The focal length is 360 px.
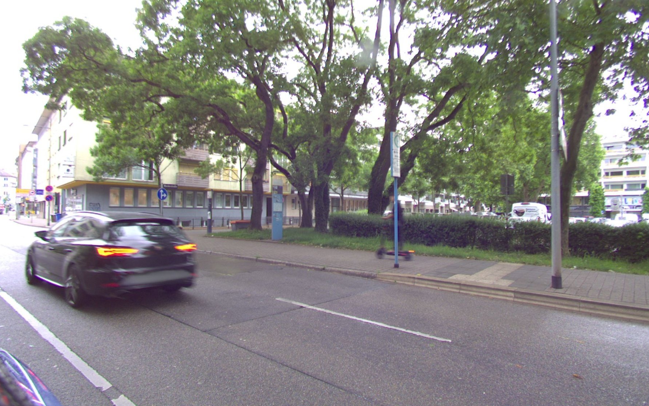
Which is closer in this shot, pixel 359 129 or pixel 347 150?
pixel 347 150

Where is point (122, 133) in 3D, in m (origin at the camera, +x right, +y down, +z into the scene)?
(-12.48, -4.14, 21.90)

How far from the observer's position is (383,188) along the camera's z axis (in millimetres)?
21654

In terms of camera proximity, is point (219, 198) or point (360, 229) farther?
point (219, 198)

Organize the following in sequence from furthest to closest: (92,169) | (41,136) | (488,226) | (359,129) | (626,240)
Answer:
(41,136) → (92,169) → (359,129) → (488,226) → (626,240)

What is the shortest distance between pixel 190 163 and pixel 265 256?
2968 cm

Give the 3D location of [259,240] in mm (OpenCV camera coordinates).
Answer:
(-3082, 1719, 17038)

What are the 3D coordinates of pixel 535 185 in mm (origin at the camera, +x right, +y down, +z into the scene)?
(29502, -2304, 51489)

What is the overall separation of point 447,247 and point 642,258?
208 inches

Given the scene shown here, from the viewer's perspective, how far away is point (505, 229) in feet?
44.4

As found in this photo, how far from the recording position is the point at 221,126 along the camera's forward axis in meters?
22.3

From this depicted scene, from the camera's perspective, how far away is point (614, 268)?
8.70m

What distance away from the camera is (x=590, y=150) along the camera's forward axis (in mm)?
48177

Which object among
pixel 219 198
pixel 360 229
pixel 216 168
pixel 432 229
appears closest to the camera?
pixel 432 229

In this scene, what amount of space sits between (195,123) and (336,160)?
9144mm

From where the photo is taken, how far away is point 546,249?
12.2 metres

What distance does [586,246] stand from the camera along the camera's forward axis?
1158cm

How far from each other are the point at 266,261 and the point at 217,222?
32.7 meters

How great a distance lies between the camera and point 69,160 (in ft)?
97.5

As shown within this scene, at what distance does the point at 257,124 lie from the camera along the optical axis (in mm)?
23108

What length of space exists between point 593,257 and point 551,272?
3.93 m

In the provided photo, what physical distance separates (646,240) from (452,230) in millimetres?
5476

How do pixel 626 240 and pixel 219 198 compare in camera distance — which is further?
pixel 219 198
